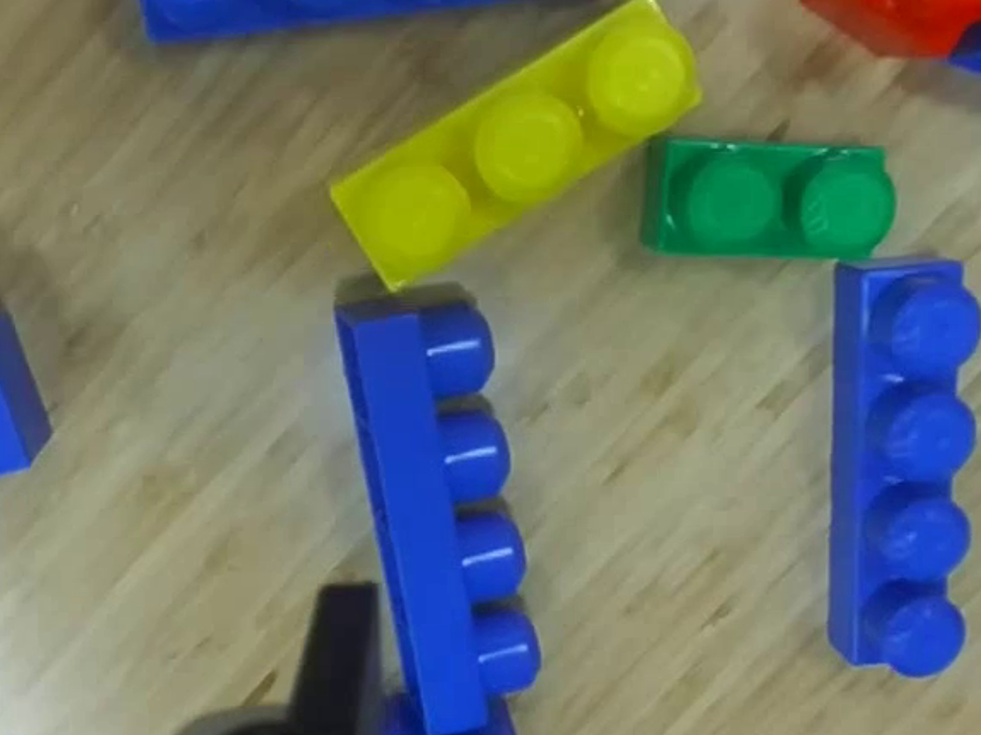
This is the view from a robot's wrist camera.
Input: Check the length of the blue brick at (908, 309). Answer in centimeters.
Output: 12.0 centimeters.
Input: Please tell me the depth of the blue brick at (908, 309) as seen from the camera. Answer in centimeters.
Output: Its depth is about 33.6 centimeters.
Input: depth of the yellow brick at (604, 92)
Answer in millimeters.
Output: Roughly 285 millimeters.
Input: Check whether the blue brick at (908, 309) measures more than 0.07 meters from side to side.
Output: nope
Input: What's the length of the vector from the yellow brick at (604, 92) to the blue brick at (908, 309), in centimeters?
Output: approx 10.8 centimeters
